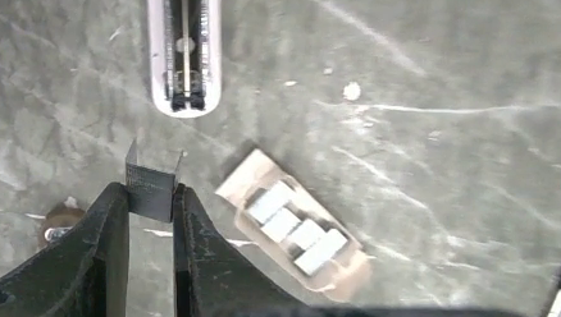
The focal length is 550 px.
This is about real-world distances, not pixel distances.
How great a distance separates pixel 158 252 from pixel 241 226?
4.4cm

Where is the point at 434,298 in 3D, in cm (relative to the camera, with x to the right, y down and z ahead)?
(7.9, 7.4, 31.5)

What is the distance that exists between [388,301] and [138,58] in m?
0.183

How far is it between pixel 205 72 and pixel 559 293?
0.750ft

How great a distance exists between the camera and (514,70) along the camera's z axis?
0.892 ft

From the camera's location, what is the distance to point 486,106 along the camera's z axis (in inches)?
10.88

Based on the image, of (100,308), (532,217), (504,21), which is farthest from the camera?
(532,217)

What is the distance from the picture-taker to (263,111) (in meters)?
0.257

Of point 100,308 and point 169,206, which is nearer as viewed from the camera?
point 100,308

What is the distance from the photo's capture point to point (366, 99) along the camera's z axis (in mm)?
264

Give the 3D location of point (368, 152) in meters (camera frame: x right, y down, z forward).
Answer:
(0.040, -0.003, 0.275)

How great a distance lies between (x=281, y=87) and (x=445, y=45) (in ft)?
0.245

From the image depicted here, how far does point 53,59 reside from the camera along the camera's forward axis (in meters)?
0.229

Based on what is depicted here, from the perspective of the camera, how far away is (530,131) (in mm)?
286

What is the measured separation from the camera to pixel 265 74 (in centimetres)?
25.0

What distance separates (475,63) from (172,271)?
175 mm

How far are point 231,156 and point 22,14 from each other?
4.48 inches

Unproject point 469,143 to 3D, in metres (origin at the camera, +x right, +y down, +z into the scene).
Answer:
(0.088, -0.007, 0.283)

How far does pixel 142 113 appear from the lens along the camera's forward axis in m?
0.246

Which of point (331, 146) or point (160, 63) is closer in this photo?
point (160, 63)

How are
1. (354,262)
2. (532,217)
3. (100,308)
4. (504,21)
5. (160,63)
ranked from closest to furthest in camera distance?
(100,308), (160,63), (504,21), (354,262), (532,217)

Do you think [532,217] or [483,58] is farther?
[532,217]

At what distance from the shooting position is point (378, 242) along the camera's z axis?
295mm
